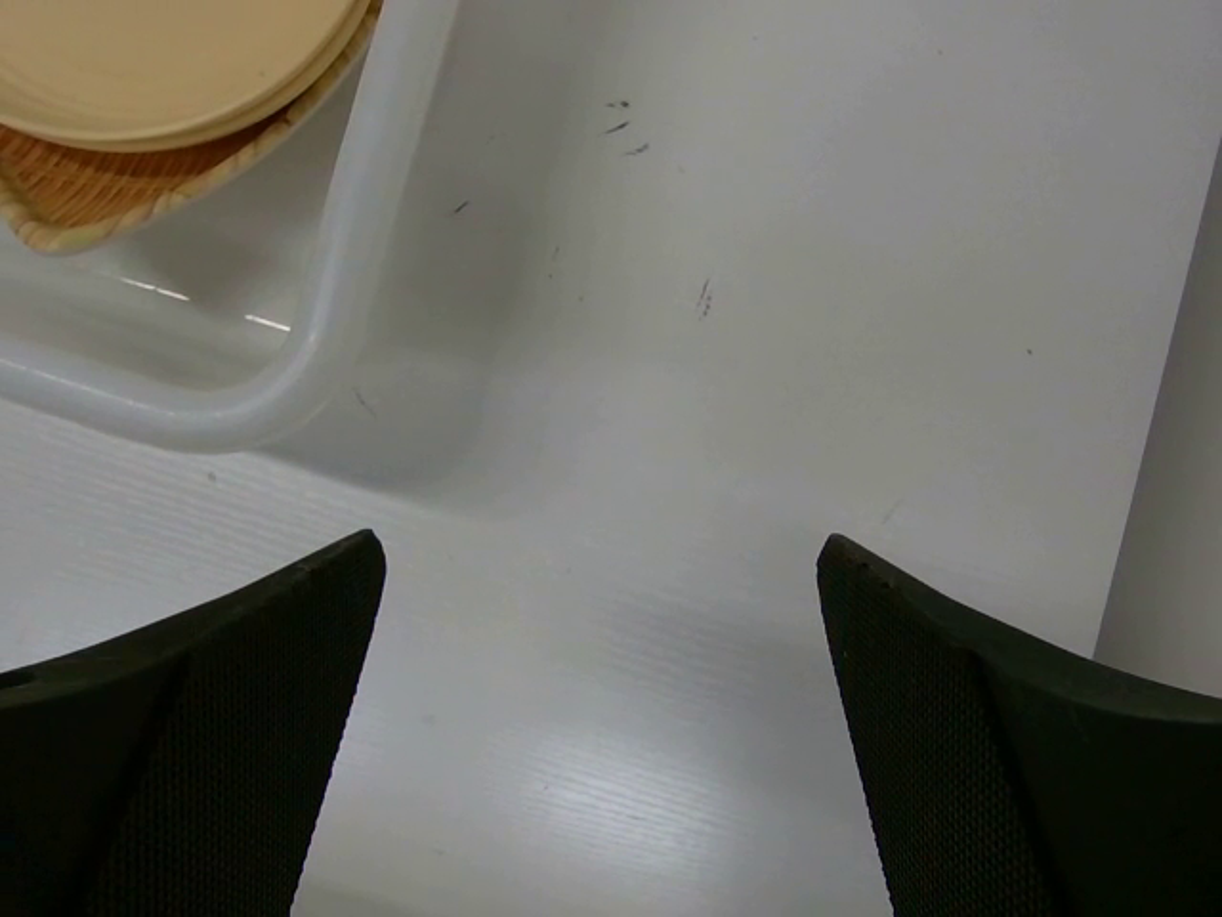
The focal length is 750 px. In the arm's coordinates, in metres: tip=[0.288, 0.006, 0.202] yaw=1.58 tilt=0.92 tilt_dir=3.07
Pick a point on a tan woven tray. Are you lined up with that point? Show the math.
Tan woven tray: pixel (69, 199)
Where the gripper would land if it went straight down: (574, 516)
Offset right in the image ≈ -0.185 m
Offset up in the image ≈ 0.116 m
Image right, in the arm's axes = (cos(yaw), sin(yaw)) = (cos(1.58), sin(1.58)) = (-0.009, 1.000)
Image up, in the arm's axes = (-sin(yaw), cos(yaw)) = (-1.000, -0.009)
Move = offset right · image right + offset up · image up = -0.185 · (-0.009, 1.000) + 0.116 · (-1.000, -0.009) = (-0.114, -0.186) m
Goal = tip + move = (0.288, 0.006) + (-0.114, -0.186) = (0.174, -0.180) m
Length of the move = √((-0.114)² + (-0.186)²) = 0.218 m
Lined up (within 0.02 m)? 0.218 ≥ 0.02, so no
